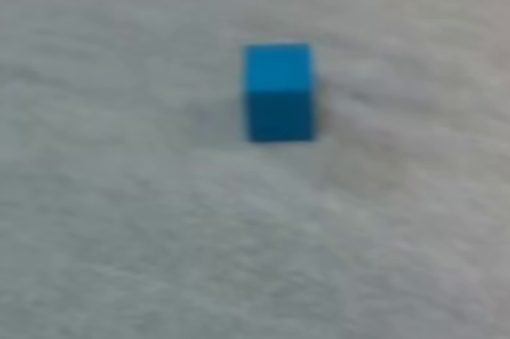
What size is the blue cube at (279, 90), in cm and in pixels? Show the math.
Real size: about 5.4 cm
Endpoints: (279, 44), (279, 141)
Size in pixels = 141 - 44 = 97 px
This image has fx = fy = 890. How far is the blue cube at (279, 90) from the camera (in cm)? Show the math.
Distance from the camera = focal length * real size / size in pixels = 890 * 5.4 / 97 = 49.5 cm
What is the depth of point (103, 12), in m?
0.61
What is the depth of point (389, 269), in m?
0.46
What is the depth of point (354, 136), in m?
0.52
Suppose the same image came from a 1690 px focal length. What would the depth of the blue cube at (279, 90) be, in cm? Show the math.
Distance from the camera = focal length * real size / size in pixels = 1690 * 5.4 / 97 = 94.1 cm
